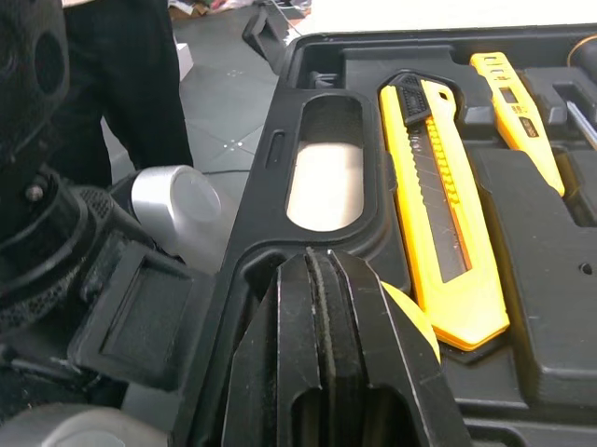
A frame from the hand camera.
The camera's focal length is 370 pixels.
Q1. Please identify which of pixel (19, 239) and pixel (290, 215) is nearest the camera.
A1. Going with pixel (290, 215).

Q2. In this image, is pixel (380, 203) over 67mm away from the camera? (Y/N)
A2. Y

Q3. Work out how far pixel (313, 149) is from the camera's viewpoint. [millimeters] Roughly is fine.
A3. Around 170mm.

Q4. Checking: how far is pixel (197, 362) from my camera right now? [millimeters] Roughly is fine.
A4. It's 83mm away.

